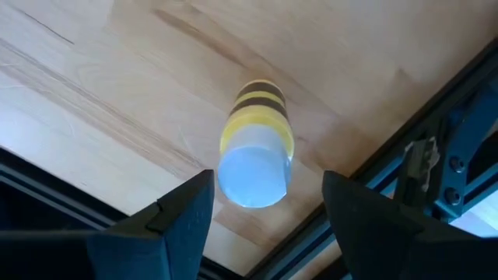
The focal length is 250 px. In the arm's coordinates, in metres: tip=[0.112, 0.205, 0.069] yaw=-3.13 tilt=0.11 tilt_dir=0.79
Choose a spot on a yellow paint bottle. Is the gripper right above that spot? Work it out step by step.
Yellow paint bottle: at (257, 144)
Where the gripper would land: (272, 181)
Error right in the picture ≈ -0.006 m
Error up in the picture ≈ 0.023 m
Picture right, in the arm's axes = (cos(yaw), sin(yaw)) = (cos(-3.13), sin(-3.13)) = (-1.000, -0.012)
Picture up, in the arm's axes = (-sin(yaw), cos(yaw)) = (0.012, -1.000)
Move = error right * picture right + error up * picture up = -0.006 * (-1.000, -0.012) + 0.023 * (0.012, -1.000) = (0.006, -0.023) m
Target = tip + move = (0.112, 0.205) + (0.006, -0.023) = (0.118, 0.182) m
Length of the move = sqrt(0.006^2 + (-0.023)^2) = 0.024 m
Lined up (within 0.02 m)? 0.024 >= 0.02, so no
